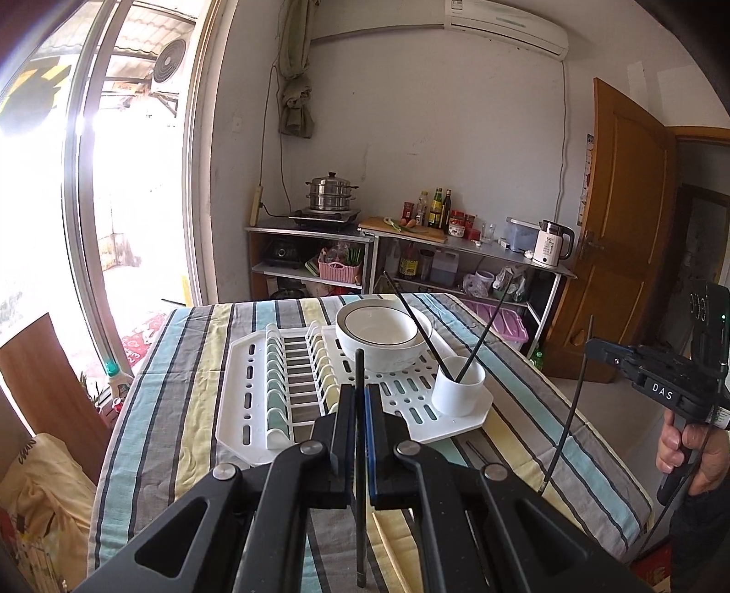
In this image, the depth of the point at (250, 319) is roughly 0.566 m.
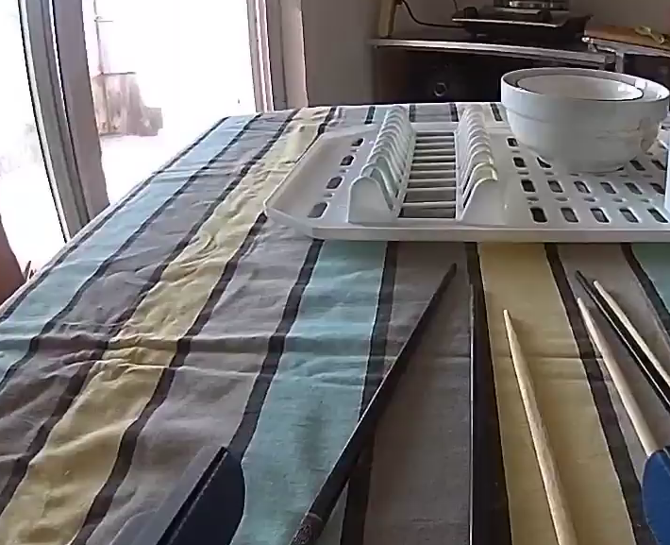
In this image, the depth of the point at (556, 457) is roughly 0.208 m.
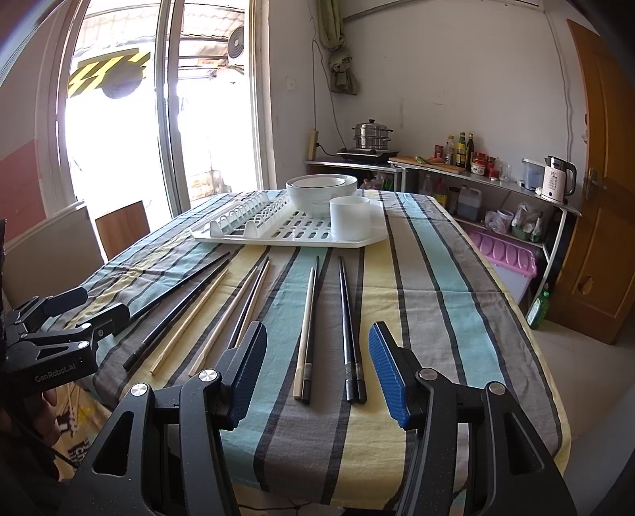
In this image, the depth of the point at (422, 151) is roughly 1.546 m.
